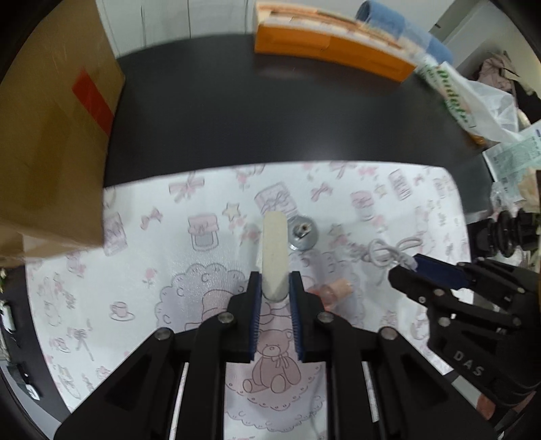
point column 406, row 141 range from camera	11.3 inches.
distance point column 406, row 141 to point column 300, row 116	7.7 inches.
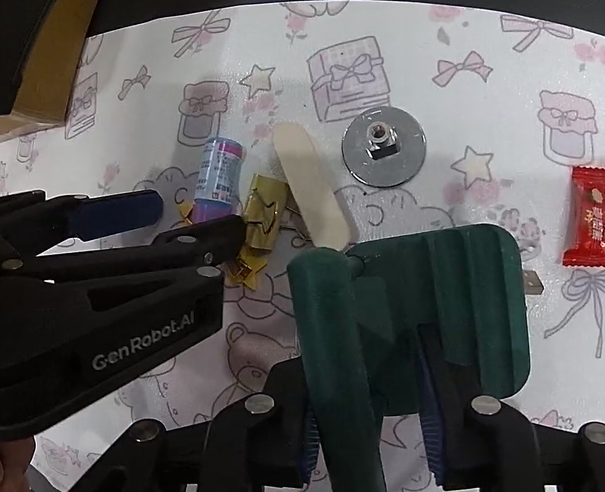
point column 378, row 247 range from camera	5.2 inches.
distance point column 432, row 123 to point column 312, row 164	2.3 inches.
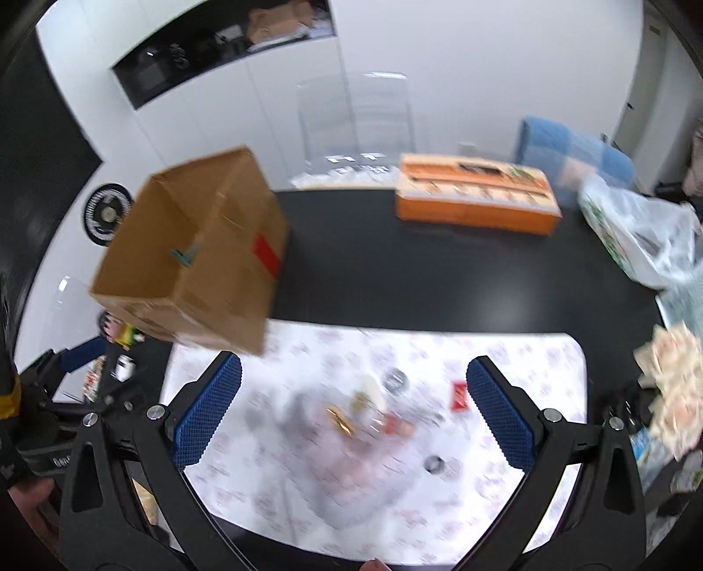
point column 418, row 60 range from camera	31.8 inches.
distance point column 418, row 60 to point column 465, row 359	43.5 inches.
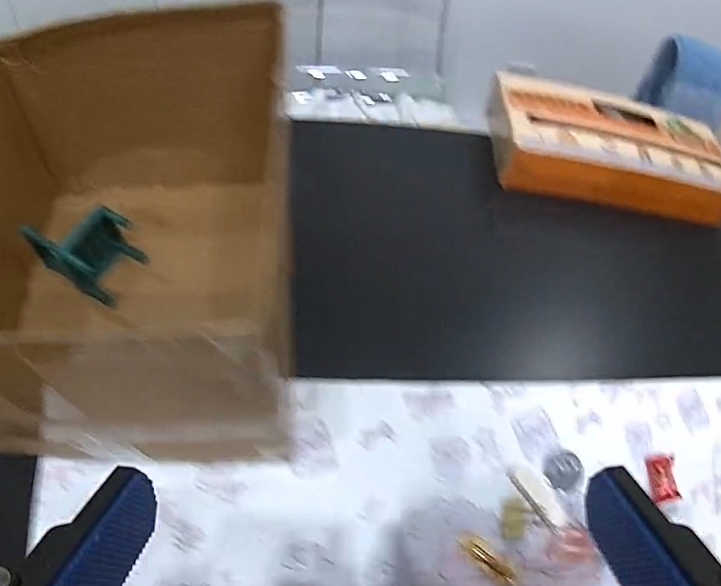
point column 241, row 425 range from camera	11.5 inches.
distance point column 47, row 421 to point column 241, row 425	5.1 inches.
